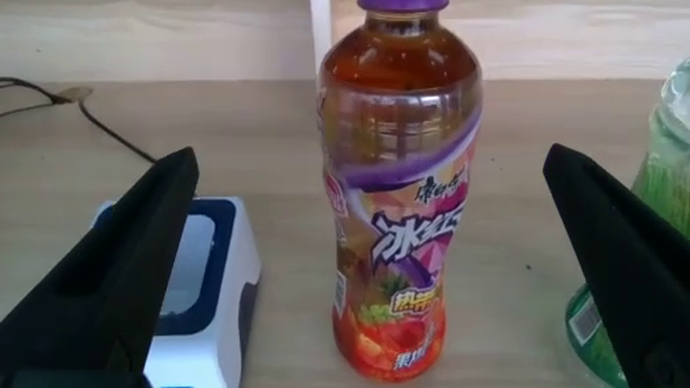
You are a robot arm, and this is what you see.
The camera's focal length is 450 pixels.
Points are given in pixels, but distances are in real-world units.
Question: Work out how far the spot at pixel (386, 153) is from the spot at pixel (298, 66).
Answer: 0.424 m.

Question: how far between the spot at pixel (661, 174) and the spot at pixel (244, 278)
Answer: 0.217 m.

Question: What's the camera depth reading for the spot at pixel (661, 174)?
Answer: 0.177 m.

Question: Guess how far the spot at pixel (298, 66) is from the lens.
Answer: 0.542 m.

